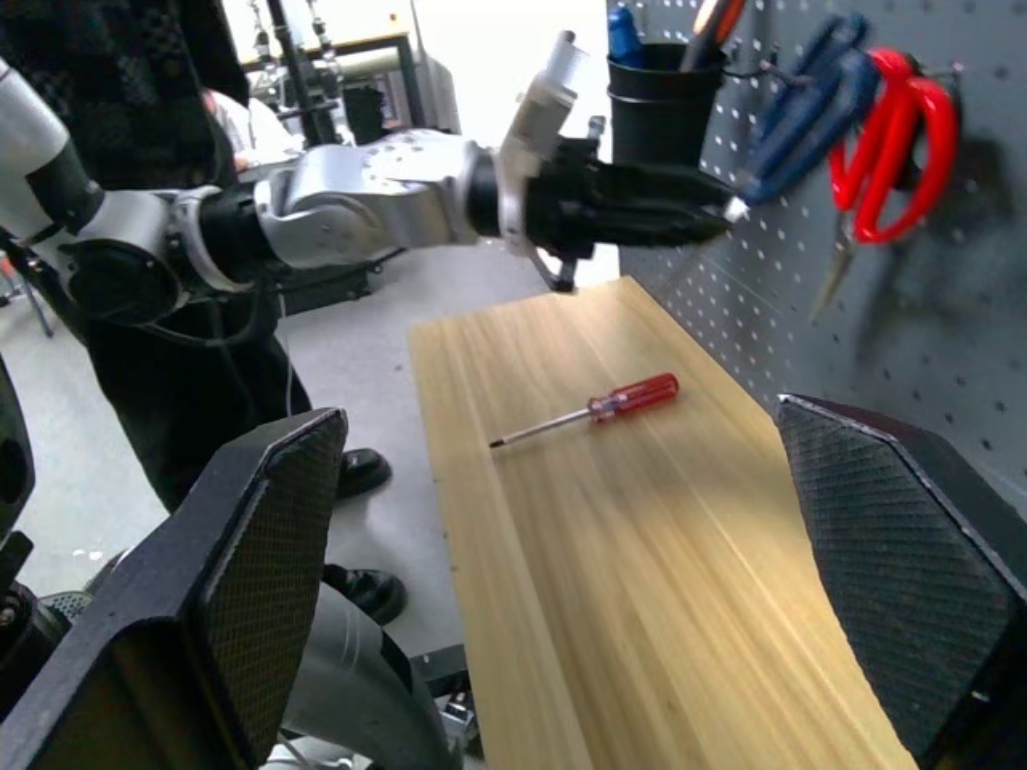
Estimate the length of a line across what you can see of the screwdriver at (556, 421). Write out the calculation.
Actual size: about 17.8 cm
Endpoints: (489, 444), (677, 383)
Apparent size = sqrt((677 - 489)^2 + (444 - 383)^2) = 198 px
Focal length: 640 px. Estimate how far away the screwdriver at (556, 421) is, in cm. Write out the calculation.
Depth = focal length * actual size / apparent size = 640 * 17.8 / 198 = 57.5 cm
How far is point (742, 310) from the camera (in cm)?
53.8
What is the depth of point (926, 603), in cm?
6.8
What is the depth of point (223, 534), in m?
0.064
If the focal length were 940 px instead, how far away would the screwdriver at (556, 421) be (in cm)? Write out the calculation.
Depth = focal length * actual size / apparent size = 940 * 17.8 / 198 = 84.5 cm
